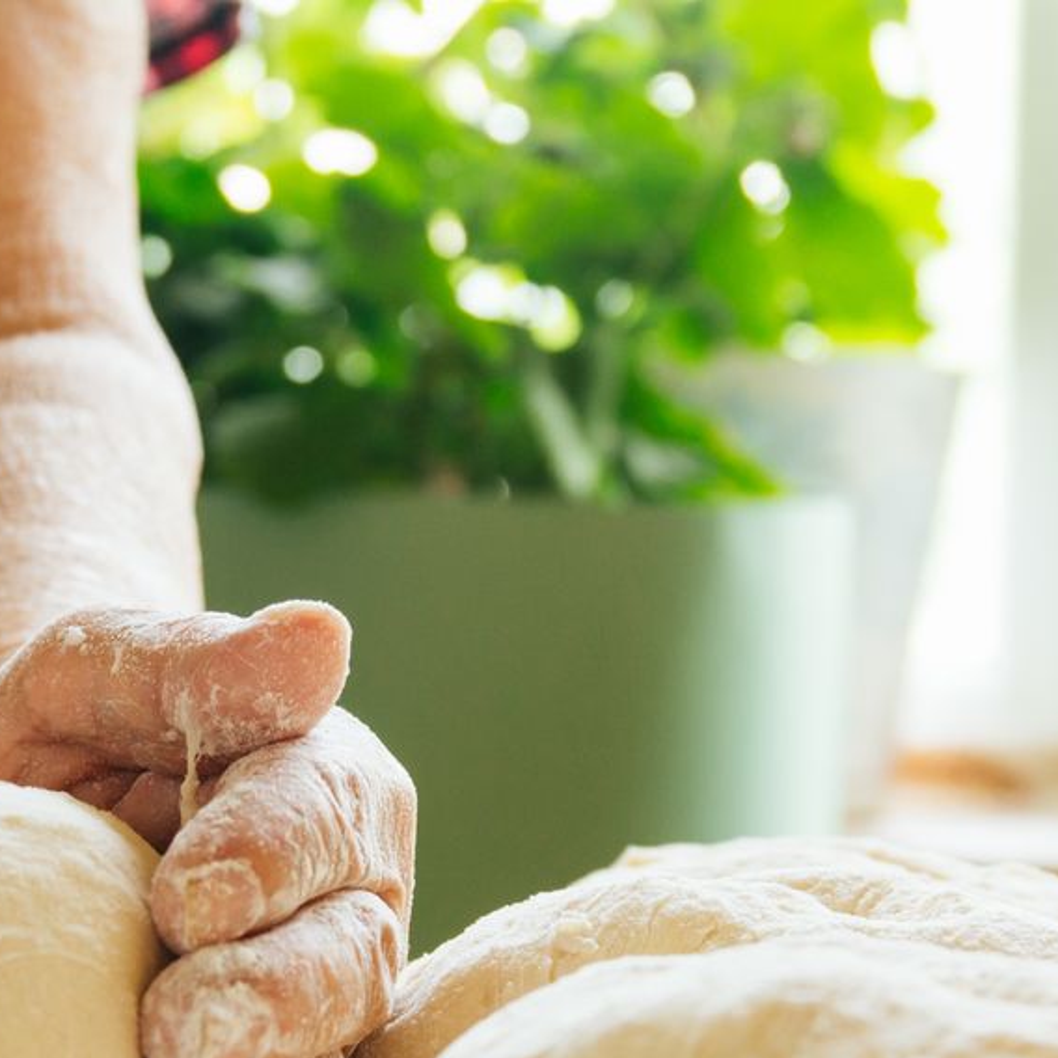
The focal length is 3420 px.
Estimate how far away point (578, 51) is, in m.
1.153
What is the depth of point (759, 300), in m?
1.106
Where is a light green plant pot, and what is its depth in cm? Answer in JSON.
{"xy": [570, 671], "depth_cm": 99.1}
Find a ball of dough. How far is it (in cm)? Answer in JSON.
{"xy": [727, 919], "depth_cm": 55.9}
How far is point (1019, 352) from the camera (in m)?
1.332
